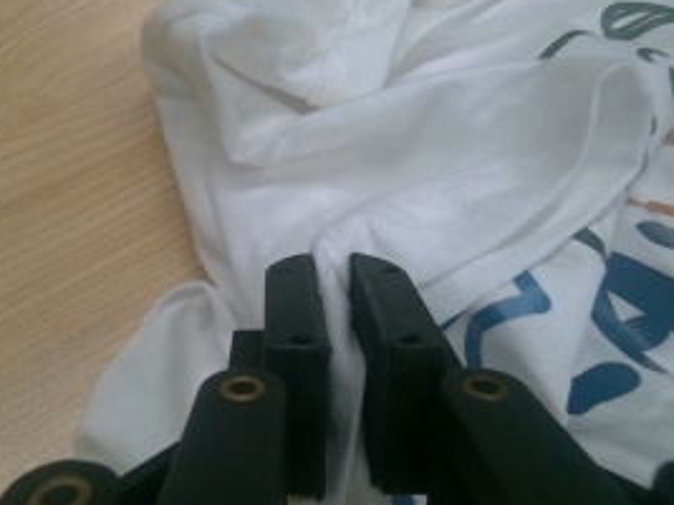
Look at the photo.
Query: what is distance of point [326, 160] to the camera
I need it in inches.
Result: 5.5
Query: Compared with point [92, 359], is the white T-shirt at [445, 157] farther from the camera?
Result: Yes.
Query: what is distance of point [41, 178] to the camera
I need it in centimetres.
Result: 14.1
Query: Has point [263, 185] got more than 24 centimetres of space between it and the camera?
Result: No.
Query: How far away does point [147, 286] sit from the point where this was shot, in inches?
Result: 5.2
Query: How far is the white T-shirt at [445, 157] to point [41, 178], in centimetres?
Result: 11.0
